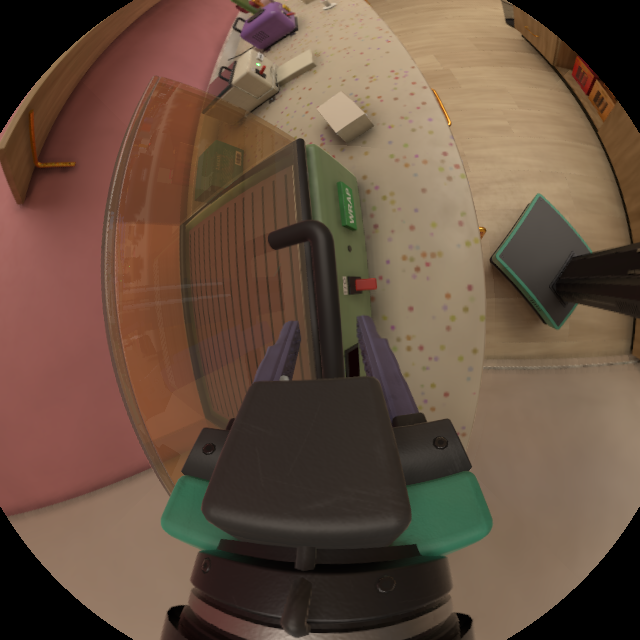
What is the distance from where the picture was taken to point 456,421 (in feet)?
0.902

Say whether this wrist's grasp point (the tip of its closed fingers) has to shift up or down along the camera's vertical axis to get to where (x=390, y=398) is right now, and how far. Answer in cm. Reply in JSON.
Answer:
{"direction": "down", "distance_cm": 2.5}

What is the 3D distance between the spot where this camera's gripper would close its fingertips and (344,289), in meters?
0.090

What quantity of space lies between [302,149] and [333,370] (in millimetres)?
225

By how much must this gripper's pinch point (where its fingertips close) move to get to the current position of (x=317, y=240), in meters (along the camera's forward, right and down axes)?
(-0.029, -0.008, -0.058)

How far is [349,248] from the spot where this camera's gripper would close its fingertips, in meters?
0.129

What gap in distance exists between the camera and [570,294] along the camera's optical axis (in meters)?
0.415

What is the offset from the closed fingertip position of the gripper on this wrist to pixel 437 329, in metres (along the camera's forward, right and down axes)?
(0.113, 0.157, 0.007)

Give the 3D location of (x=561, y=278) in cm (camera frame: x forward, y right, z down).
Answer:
(47.8, 92.2, -15.8)

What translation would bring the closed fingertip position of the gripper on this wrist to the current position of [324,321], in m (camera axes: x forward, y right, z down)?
(-0.022, -0.003, -0.005)

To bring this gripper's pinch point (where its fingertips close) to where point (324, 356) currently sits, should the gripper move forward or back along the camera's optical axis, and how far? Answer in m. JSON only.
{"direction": "back", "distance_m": 0.018}

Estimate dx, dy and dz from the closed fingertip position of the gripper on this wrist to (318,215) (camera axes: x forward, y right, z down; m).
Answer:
(0.047, -0.008, -0.115)

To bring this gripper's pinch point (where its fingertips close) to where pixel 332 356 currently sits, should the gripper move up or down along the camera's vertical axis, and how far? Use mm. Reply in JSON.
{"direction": "down", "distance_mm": 18}

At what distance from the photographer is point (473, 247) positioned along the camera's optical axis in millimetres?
235

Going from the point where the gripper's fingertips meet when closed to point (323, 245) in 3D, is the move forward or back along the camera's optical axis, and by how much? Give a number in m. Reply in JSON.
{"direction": "back", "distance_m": 0.029}

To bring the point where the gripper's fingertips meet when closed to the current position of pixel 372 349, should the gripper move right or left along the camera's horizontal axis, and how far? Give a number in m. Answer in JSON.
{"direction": "right", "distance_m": 0.022}

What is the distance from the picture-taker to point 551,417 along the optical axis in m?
0.370

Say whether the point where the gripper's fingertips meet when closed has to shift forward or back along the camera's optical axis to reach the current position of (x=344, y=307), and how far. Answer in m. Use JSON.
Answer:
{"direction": "forward", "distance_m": 0.078}

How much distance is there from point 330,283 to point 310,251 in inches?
3.03

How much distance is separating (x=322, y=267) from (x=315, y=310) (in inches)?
2.95
